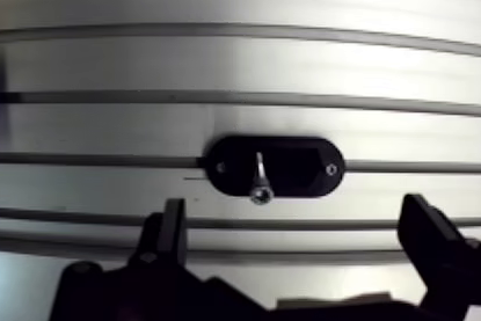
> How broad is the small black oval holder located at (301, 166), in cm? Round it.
4 centimetres
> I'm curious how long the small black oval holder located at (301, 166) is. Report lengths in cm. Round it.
11 centimetres
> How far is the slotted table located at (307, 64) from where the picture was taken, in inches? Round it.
12 inches
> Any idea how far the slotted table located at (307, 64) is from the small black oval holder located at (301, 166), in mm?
75 millimetres
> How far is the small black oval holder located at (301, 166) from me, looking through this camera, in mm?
317 millimetres
